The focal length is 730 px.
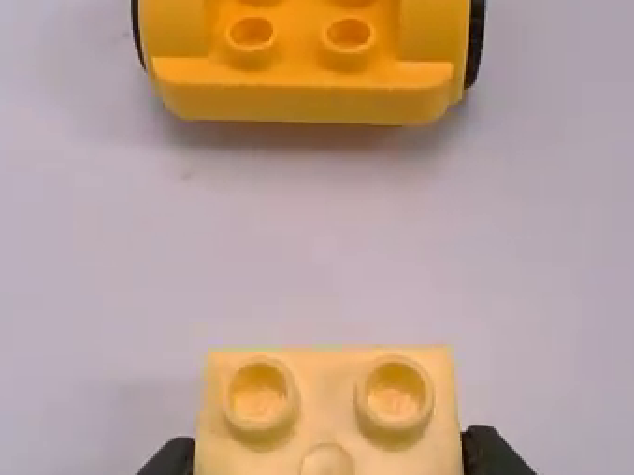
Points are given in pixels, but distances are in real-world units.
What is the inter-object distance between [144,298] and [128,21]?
0.224ft

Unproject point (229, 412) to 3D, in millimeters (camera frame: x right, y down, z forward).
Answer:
(-10, 21, 88)

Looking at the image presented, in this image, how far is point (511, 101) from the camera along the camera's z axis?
0.14 metres

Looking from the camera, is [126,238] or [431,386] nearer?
[431,386]

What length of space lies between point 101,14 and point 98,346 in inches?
3.14

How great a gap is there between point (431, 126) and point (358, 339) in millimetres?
46

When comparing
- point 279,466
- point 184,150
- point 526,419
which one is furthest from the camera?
point 184,150

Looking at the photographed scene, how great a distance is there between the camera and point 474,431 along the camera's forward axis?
0.09m

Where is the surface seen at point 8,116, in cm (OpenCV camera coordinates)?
(-6.2, -2.4, 14.5)

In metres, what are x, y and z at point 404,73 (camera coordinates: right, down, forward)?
(0.014, -0.027, 0.118)

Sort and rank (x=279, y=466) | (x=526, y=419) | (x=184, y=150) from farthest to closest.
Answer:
1. (x=184, y=150)
2. (x=526, y=419)
3. (x=279, y=466)

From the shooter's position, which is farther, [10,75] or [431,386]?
[10,75]

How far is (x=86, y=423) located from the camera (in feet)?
0.37

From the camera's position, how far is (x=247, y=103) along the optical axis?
0.406 feet

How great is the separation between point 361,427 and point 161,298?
4.8cm

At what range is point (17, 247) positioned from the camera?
129 millimetres

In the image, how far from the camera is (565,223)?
12.7 centimetres

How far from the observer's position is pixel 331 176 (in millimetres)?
134

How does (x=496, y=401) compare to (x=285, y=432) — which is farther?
(x=496, y=401)

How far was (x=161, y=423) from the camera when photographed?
0.11 metres

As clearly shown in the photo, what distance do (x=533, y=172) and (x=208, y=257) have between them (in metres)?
0.06

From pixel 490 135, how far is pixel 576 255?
0.03 m

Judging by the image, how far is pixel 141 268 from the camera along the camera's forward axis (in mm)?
126
